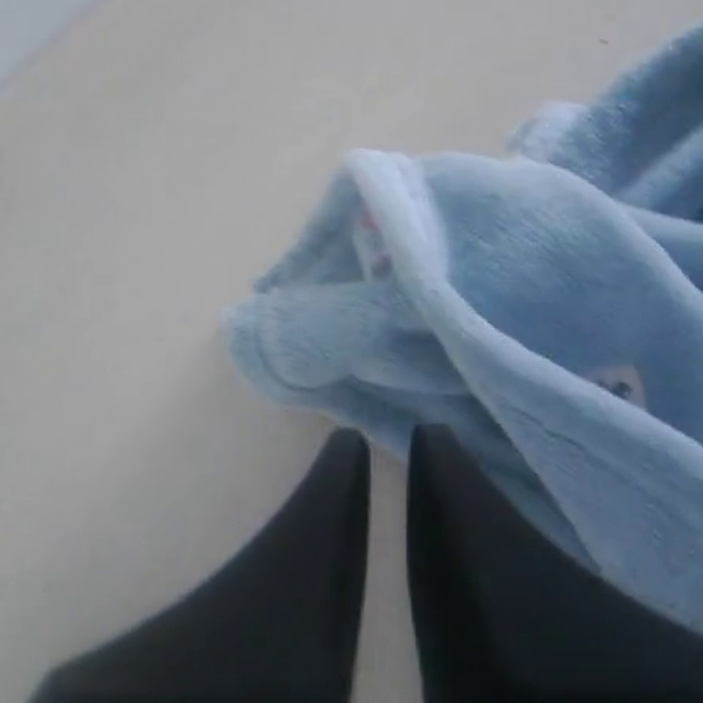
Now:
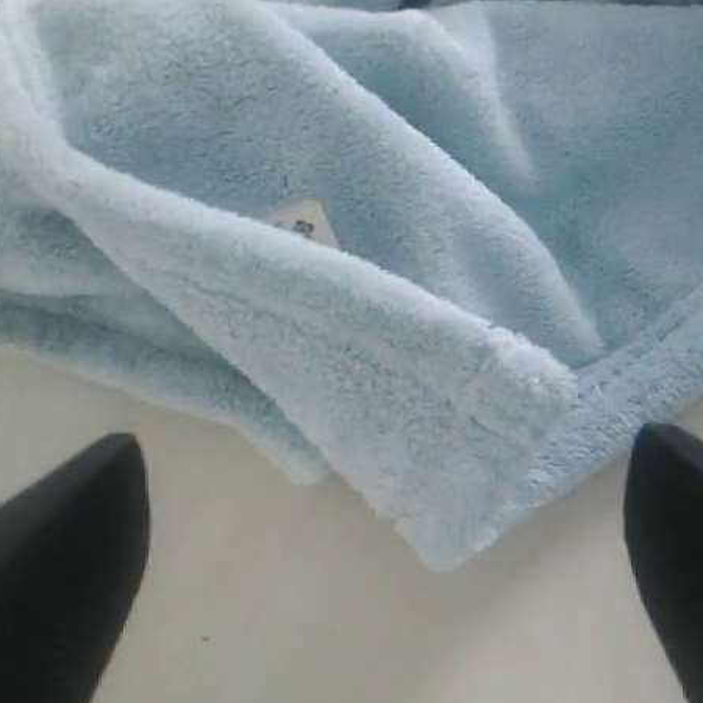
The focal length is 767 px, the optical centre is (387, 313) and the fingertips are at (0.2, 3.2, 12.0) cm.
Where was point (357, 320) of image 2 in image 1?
[681, 487]
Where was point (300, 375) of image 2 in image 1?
[611, 514]
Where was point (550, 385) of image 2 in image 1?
out of view
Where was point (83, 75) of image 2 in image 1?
[469, 244]
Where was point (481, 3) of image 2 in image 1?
out of view
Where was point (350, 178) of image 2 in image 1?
[669, 356]
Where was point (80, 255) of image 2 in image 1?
[425, 367]
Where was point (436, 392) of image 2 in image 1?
out of view
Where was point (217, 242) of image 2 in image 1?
[580, 406]
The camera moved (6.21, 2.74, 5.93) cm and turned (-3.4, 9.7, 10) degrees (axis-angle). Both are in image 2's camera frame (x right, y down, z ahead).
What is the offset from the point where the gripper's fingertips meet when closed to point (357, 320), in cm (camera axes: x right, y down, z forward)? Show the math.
Match in image 1: (681, 487)
Lens distortion: small
Without the rotation = (681, 487) rotated by (3.4, -9.7, -10) degrees = (558, 393)
Disparity in x = 558 − 357 = 201 px
Pixels from centre = 558 − 387 = 171 px
Depth = (focal length × move right − pixels from centre × move ahead) / disparity = (767 × 6.21 − 171 × 5.93) / 201 = (4763.07 − 1014.03) / 201 = 3749.04 / 201 = 18.7 cm
Right of the camera = (x − centre x) × depth / focal length = (357 − 387) × 18.7 / 767 = -0.7 cm
Down from the camera = (y − centre y) × depth / focal length = (320 − 313) × 18.7 / 767 = 0.2 cm
Offset = (right, down, depth) − fingertips = (-0.7, 0.2, 18.7) − (0.2, 3.2, 12.0) = (-0.9, -3.0, 6.7) cm
Would the fingertips close on that exact spot? no
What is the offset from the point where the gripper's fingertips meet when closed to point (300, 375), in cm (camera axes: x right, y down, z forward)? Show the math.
Match in image 1: (611, 514)
Lens distortion: small
Without the rotation = (611, 514) rotated by (3.4, -9.7, -10) degrees = (500, 431)
Disparity in x = 500 − 300 = 200 px
Pixels from centre = 500 − 387 = 113 px
Depth = (focal length × move right − pixels from centre × move ahead) / disparity = (767 × 6.21 − 113 × 5.93) / 200 = (4763.07 − 670.09) / 200 = 4092.98 / 200 = 20.5 cm
Right of the camera = (x − centre x) × depth / focal length = (300 − 387) × 20.5 / 767 = -2.3 cm
Down from the camera = (y − centre y) × depth / focal length = (375 − 313) × 20.5 / 767 = 1.7 cm
Offset = (right, down, depth) − fingertips = (-2.3, 1.7, 20.5) − (0.2, 3.2, 12.0) = (-2.5, -1.5, 8.5) cm
Would the fingertips close on that exact spot? no
